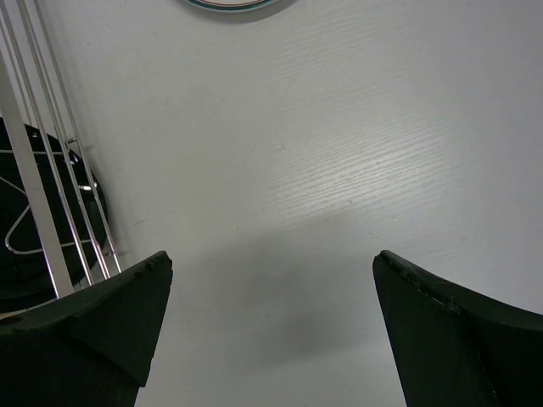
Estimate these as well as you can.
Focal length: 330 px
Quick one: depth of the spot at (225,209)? 296 millimeters.
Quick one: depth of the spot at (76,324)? 77 millimeters.
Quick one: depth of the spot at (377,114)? 278 millimeters.
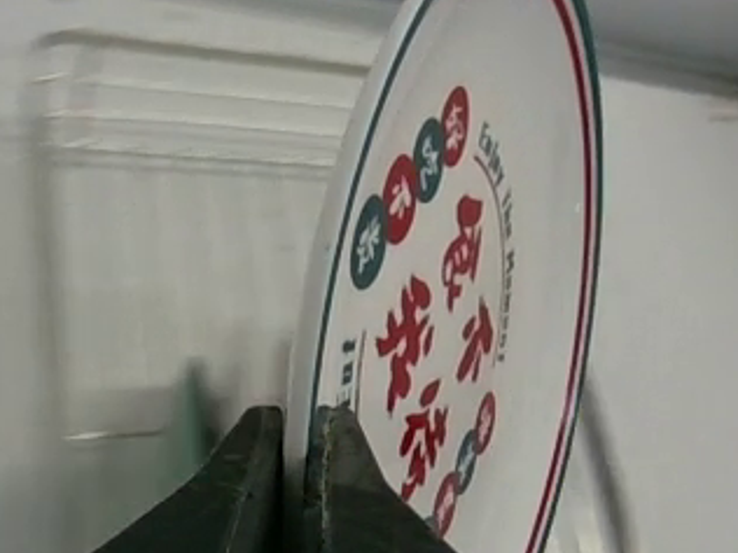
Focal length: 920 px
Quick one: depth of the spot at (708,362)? 746 millimeters.
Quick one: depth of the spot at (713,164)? 867 millimeters.
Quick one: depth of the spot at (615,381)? 695 millimeters.
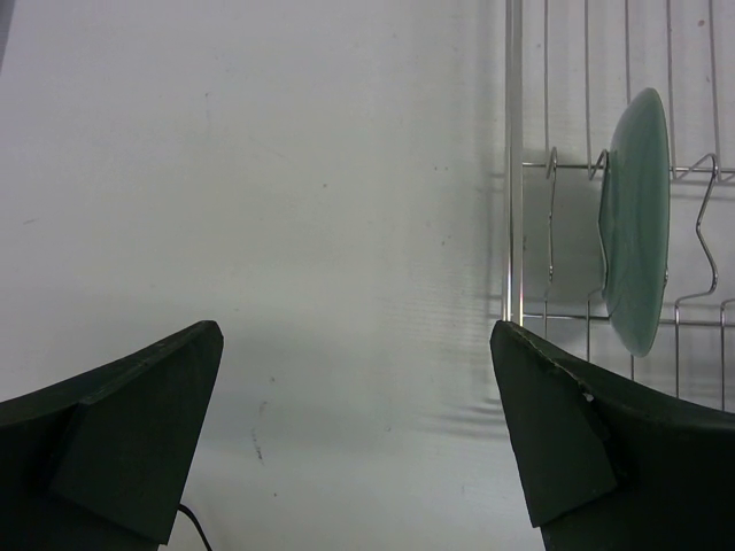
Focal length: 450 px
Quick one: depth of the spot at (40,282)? 346 millimeters.
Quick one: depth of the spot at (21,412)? 74 millimeters.
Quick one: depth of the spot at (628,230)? 204 millimeters.
